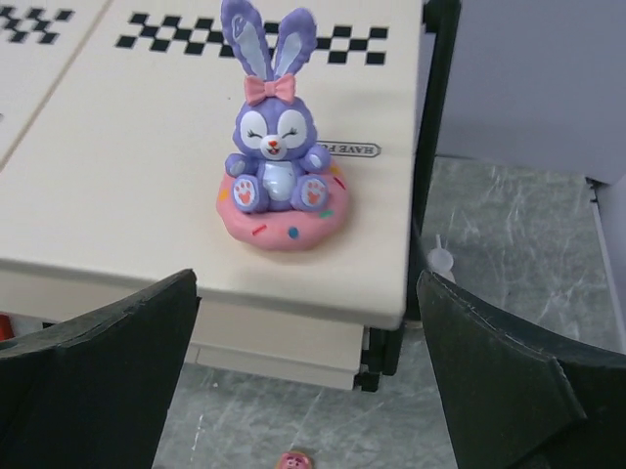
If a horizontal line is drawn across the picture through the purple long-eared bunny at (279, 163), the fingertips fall below it.
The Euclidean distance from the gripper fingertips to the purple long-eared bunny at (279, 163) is 5.6 cm.
